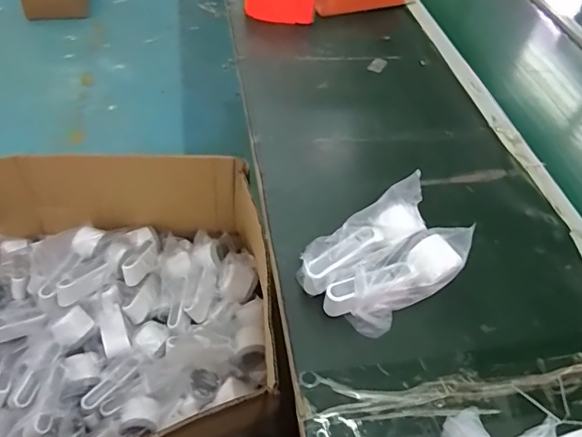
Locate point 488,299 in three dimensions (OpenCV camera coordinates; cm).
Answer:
(23.5, 9.6, 56.3)

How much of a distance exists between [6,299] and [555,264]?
84.4cm

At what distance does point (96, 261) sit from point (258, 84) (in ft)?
1.37

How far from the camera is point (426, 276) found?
52.6 cm

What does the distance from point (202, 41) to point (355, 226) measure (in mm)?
1996

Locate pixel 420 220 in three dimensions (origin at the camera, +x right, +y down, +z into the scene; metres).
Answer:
(0.155, 0.002, 0.566)

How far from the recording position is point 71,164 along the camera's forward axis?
840 millimetres

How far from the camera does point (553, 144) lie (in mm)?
2183

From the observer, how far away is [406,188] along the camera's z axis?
21.76 inches

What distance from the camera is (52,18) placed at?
7.749ft

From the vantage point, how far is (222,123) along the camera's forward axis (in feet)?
6.52

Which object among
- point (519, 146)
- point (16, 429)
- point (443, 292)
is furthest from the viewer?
point (519, 146)

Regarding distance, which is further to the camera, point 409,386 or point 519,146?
point 519,146

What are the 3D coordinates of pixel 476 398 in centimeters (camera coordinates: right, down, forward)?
(18.8, 18.2, 47.9)

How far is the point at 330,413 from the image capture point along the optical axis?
0.46 m

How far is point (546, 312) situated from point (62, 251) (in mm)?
733

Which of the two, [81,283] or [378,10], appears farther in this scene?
[378,10]

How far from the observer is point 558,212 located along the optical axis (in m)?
0.67

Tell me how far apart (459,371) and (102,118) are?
5.956 ft

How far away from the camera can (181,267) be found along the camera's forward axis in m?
0.87

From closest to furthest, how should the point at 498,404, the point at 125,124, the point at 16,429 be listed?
the point at 498,404 → the point at 16,429 → the point at 125,124

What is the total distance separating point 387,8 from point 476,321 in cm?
75.0

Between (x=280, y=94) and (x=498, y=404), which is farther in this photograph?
(x=280, y=94)
